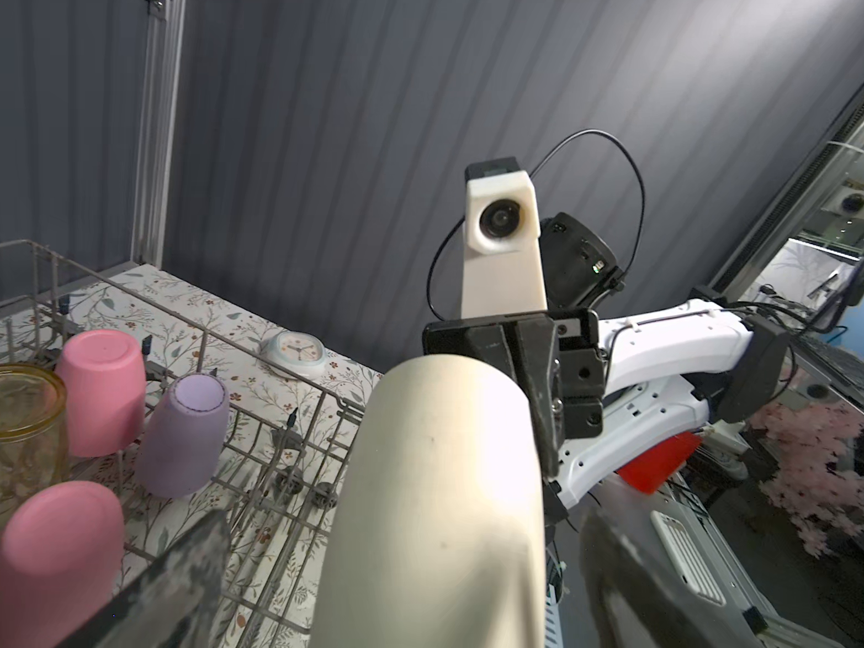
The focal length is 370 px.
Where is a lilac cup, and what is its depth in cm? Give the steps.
Location: (184, 437)
Edge pixels: (166, 497), (201, 373)
Apparent span = sqrt((201 - 166)^2 + (497 - 373)^2) = 129 px
True span: about 12.2 cm
Depth = focal length * true span / apparent span = 370 * 12.2 / 129 = 35.0 cm
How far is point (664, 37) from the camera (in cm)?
52.5
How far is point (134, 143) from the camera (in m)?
0.661
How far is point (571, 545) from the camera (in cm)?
58.9
